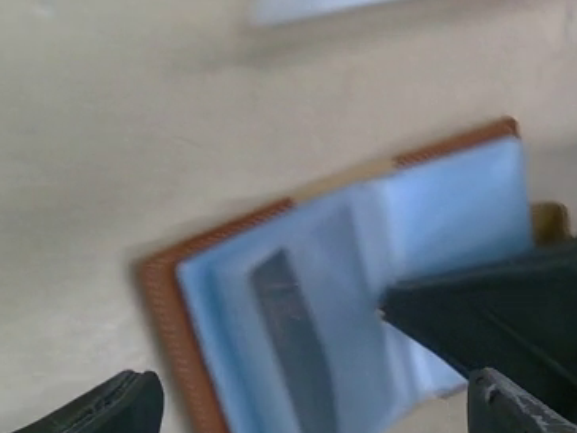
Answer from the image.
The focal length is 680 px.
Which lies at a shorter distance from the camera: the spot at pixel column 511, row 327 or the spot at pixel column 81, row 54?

the spot at pixel column 81, row 54

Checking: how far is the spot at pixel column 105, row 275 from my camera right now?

8.0 inches

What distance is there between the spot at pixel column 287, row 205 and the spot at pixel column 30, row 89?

3.4 inches

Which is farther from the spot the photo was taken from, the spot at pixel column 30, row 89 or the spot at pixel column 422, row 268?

the spot at pixel column 422, row 268

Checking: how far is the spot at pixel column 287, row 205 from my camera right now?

9.1 inches

